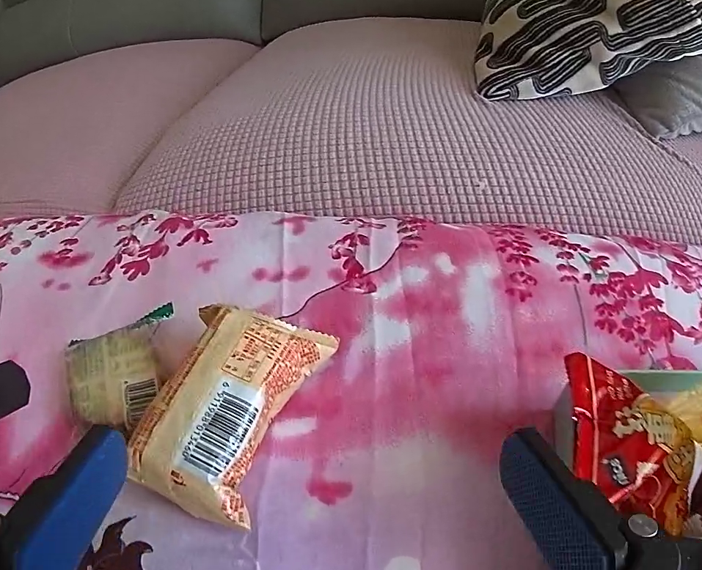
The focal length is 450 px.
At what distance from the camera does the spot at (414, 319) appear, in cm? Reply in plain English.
The spot at (414, 319) lies at roughly 22.4 centimetres from the camera.
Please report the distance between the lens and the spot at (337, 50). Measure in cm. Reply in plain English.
In camera coordinates, the spot at (337, 50) has a depth of 53.0 centimetres.
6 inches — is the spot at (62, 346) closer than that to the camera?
no
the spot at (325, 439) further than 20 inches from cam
no
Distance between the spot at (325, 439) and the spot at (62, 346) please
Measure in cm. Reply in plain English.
The estimated distance from the spot at (62, 346) to the spot at (325, 439) is 15.9 centimetres.
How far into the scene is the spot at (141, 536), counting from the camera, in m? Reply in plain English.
The distance from the camera to the spot at (141, 536) is 0.151 metres.
